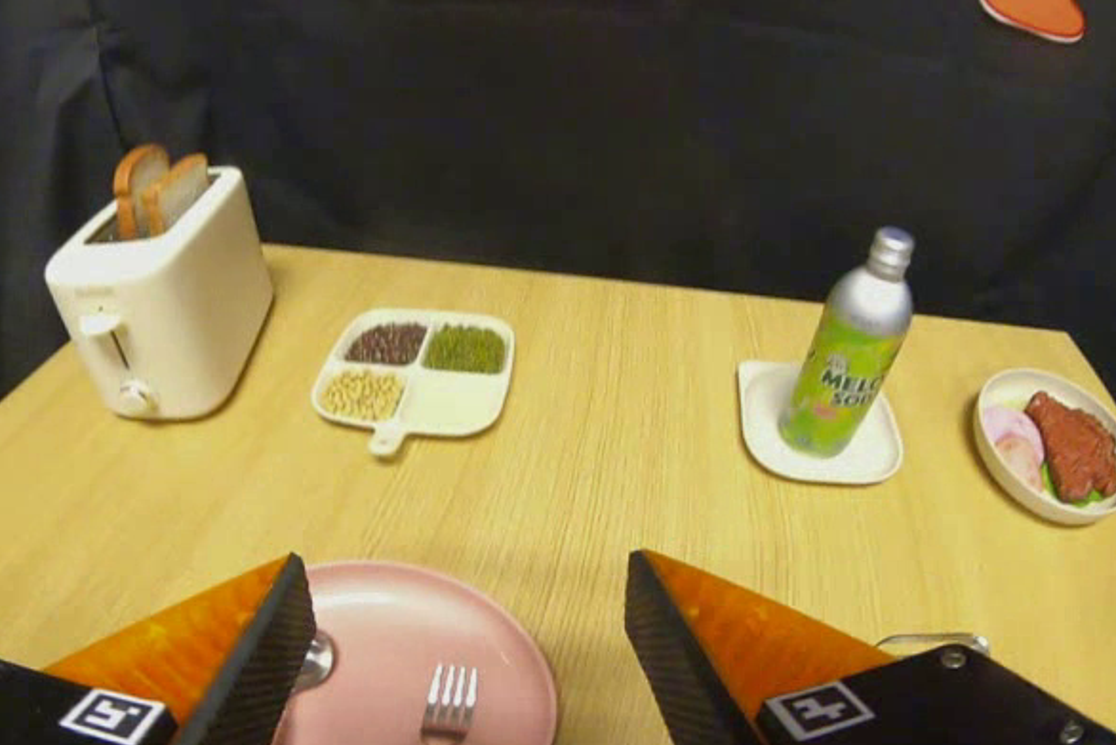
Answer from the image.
Prompt: If the white toaster should be pushed toward the green bottle at (854,347), do the fingers go on its right or left side in the camera image?
Response: left

Prompt: If something were placed exactly halfway between the green bottle at (854,347) and the white toaster, would it appear to the right of the green bottle at (854,347)?
Response: no

Prompt: With sorted(objs, key=lambda o: o.x), would the small white square dish at (863,460) appear after or before a detection at the image's centre column?
Response: after

Prompt: Someone directly in front of the camera, looking back at it, wants to face the small white square dish at (863,460). Should they turn right or left?
Response: left

